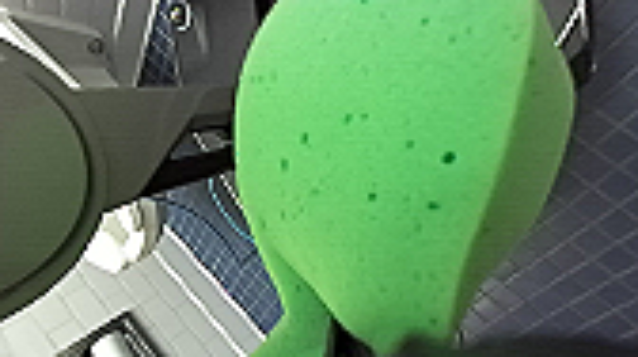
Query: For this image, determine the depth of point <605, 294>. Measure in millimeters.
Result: Approximately 652 mm.
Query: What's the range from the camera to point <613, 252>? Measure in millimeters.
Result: 626 mm or so.
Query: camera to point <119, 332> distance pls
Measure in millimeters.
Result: About 1023 mm from the camera.
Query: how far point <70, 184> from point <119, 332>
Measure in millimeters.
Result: The distance is about 1096 mm.
